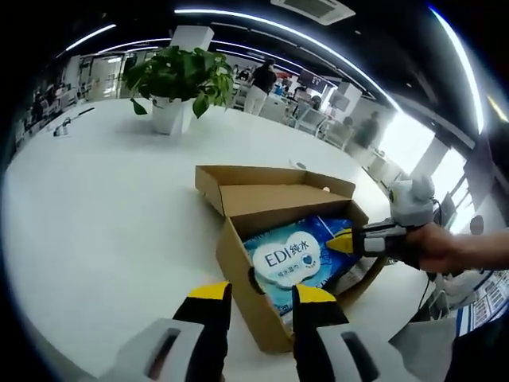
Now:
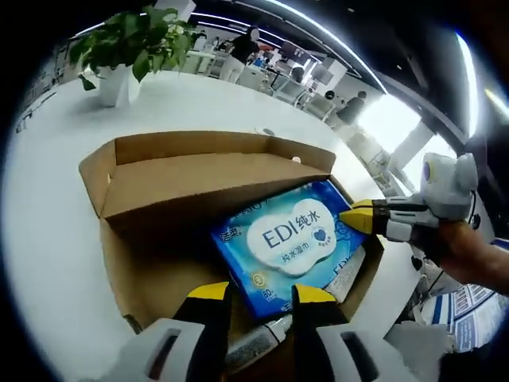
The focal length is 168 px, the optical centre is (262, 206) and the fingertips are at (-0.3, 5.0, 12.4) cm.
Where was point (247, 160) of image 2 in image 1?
[289, 189]
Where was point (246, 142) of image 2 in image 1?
[288, 176]
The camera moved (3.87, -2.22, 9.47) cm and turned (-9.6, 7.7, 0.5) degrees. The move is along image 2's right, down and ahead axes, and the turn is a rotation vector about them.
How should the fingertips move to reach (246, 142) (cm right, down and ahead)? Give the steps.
Same point in image 1: (288, 176)
Lens distortion: too large to triangulate
Depth by eye ≈ 30.2 cm
Right of the camera ≈ -2.9 cm
Down from the camera ≈ -12.2 cm
From the fingertips = (right, down, depth) − fingertips = (-2.9, -12.2, 30.2) − (-0.3, 5.0, 12.4) = (-2.6, -17.2, 17.8) cm
Would closing now pinch that exact spot? no
